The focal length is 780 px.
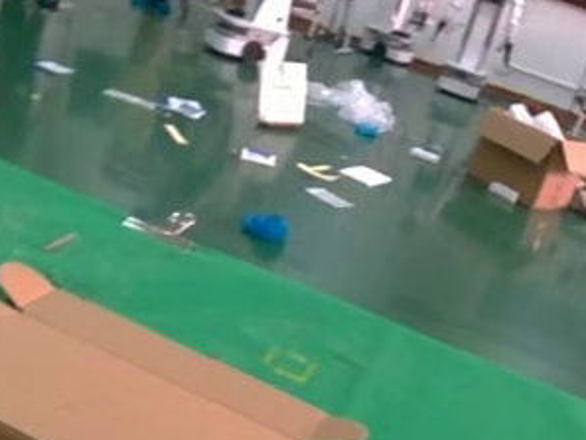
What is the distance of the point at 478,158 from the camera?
442.6 centimetres

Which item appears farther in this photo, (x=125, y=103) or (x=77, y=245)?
(x=125, y=103)

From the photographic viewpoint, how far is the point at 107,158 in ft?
10.241

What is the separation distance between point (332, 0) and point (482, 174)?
3.223 m

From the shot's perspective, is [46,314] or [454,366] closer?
[46,314]

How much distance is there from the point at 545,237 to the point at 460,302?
133.7 cm

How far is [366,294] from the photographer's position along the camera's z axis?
2.684 metres

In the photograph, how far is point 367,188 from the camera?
3820mm

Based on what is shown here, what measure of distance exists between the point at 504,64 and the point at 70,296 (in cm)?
663.4

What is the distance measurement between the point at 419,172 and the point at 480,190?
38.6cm

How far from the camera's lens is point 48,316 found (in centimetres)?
58.0

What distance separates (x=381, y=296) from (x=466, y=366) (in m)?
2.025

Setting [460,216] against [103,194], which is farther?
[460,216]

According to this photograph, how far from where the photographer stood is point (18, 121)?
324.0 cm

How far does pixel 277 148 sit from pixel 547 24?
3772 millimetres

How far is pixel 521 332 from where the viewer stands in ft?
9.160

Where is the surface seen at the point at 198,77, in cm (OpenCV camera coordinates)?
(-56.9, -85.9, 481.2)

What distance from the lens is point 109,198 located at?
2.782m

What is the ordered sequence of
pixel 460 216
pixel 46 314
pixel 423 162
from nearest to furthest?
pixel 46 314, pixel 460 216, pixel 423 162

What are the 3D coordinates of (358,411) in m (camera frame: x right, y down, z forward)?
(0.050, 0.145, 0.578)

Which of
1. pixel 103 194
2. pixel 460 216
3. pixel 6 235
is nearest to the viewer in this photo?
pixel 6 235

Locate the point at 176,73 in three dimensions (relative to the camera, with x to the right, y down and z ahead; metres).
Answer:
(-0.692, -0.871, 4.759)

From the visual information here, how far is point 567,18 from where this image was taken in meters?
6.572
